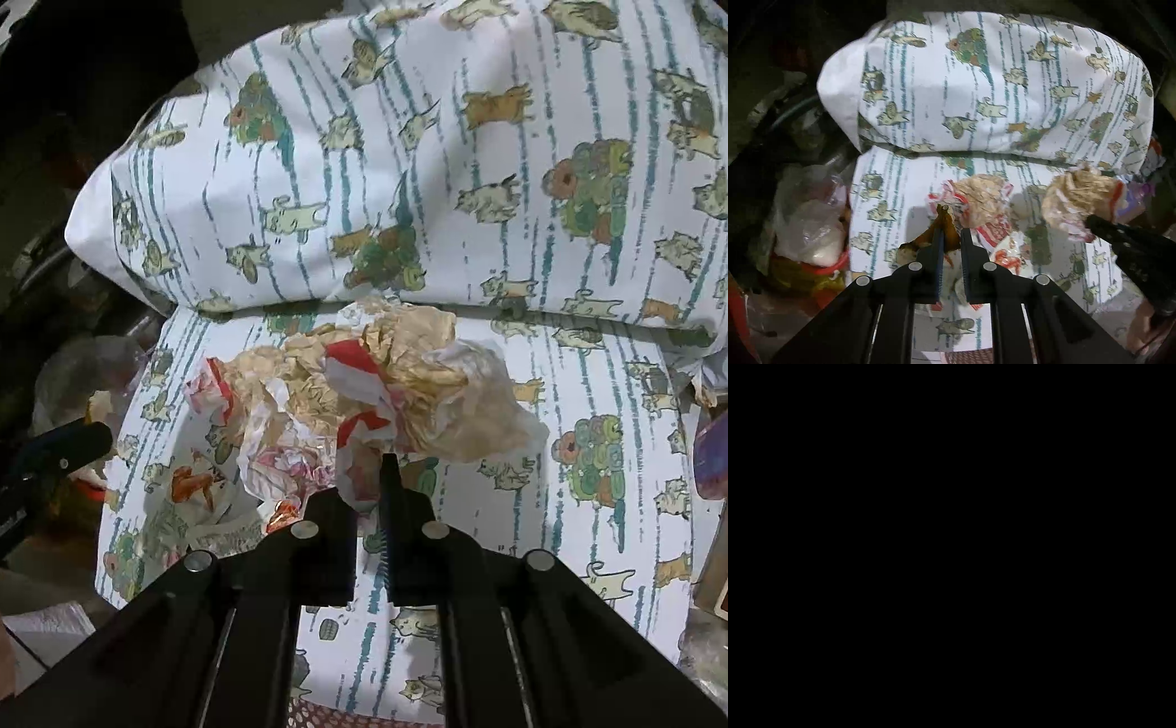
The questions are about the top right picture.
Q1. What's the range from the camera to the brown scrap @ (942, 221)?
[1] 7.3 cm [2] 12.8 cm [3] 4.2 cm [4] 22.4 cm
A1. [2]

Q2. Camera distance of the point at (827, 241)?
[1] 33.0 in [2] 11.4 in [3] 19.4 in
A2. [2]

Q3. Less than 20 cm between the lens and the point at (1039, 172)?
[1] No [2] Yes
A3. [1]

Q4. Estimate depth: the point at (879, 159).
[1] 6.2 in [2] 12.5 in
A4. [2]

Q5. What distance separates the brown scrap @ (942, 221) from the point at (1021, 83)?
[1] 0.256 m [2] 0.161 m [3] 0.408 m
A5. [1]

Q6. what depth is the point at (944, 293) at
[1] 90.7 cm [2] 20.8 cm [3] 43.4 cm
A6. [2]

